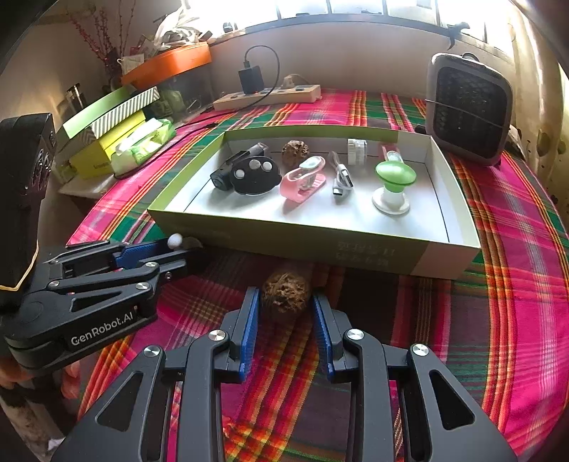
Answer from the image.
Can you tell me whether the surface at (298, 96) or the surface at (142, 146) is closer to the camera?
The surface at (142, 146).
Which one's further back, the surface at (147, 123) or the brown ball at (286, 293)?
The surface at (147, 123).
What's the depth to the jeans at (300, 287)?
Not in view.
